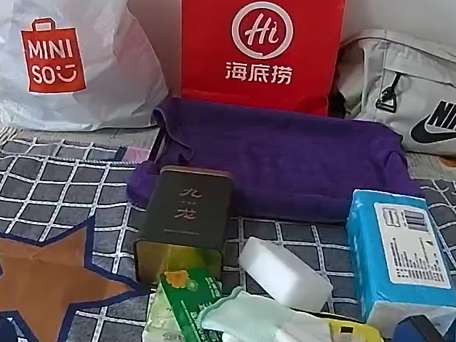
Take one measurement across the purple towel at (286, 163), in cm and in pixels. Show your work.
Real size ≈ 33.7 cm
Endpoints: (158, 152), (408, 174)
Size in pixels = √((408 - 158)² + (174 - 152)²) = 251 px
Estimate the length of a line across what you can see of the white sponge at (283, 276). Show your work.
Real size ≈ 9.1 cm
Endpoints: (243, 246), (323, 305)
Size in pixels = √((323 - 243)² + (305 - 246)²) = 99 px
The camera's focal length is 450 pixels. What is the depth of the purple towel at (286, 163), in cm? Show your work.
Distance = focal length × real size / size in pixels = 450 × 33.7 / 251 = 60.4 cm
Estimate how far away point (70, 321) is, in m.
0.37
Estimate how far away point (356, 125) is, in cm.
64.3
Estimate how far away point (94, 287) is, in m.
0.41
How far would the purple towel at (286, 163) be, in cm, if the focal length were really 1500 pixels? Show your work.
Distance = focal length × real size / size in pixels = 1500 × 33.7 / 251 = 201.4 cm
